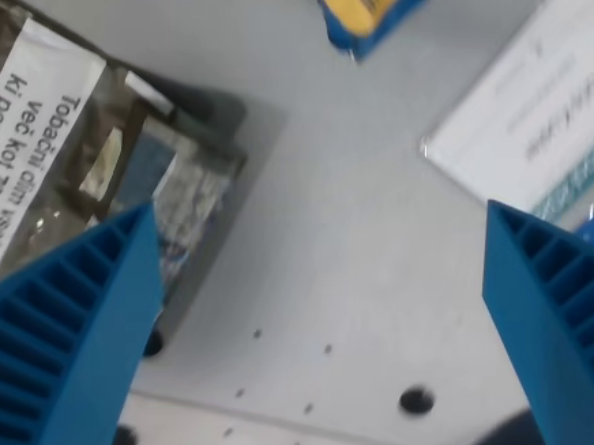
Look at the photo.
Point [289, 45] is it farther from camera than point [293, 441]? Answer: No.
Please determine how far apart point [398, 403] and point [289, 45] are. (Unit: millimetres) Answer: 191
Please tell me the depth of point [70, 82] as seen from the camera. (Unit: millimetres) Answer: 355
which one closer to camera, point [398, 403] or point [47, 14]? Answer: point [47, 14]
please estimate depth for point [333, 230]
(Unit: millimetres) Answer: 383
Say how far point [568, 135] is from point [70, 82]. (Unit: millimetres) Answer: 217
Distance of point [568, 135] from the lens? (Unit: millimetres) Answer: 360
